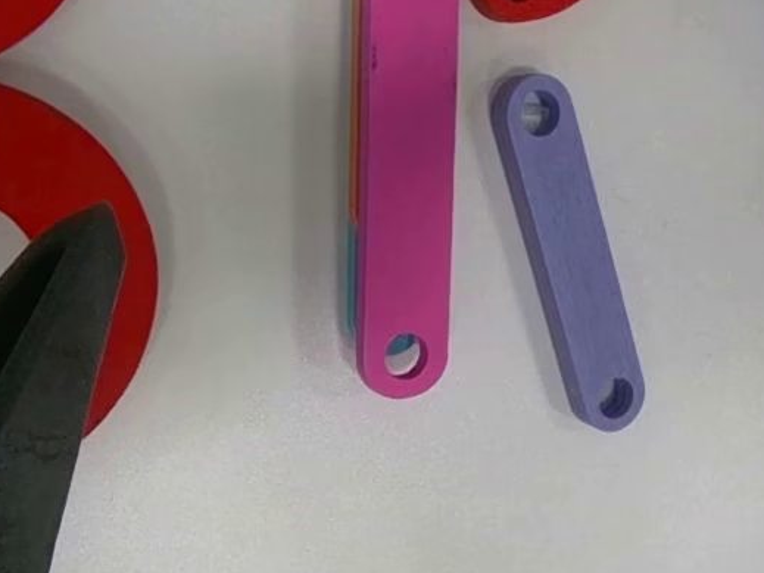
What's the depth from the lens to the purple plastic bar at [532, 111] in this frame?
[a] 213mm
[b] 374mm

a

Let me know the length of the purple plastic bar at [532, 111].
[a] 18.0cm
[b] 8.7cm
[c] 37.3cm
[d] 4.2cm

b

